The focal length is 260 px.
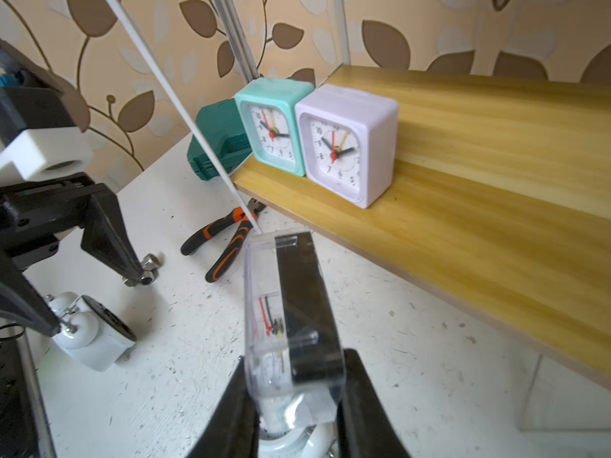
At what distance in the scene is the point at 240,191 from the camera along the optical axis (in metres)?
0.245

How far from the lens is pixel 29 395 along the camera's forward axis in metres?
0.337

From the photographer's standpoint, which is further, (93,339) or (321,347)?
(93,339)

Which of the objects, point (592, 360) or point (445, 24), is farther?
point (445, 24)

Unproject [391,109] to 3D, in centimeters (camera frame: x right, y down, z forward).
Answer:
(4.8, -6.4, 14.7)

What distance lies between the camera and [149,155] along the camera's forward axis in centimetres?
65.7

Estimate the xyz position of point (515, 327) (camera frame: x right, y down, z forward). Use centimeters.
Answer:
(9.7, 4.3, 12.5)

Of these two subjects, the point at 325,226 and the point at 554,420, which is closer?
the point at 325,226

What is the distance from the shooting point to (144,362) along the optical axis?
12.89 inches

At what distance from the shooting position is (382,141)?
154 mm

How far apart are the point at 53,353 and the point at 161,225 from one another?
0.234 meters

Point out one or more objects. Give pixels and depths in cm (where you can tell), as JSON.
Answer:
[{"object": "clear clock", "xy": [278, 313]}, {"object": "shelf", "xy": [476, 206], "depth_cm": 16.4}]

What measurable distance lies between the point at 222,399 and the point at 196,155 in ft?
1.587

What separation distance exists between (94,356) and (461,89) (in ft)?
1.535

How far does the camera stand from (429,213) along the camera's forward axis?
16.9 centimetres

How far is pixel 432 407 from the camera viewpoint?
9.62 inches

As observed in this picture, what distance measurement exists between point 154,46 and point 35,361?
0.620 metres

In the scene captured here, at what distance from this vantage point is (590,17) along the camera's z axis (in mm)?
319
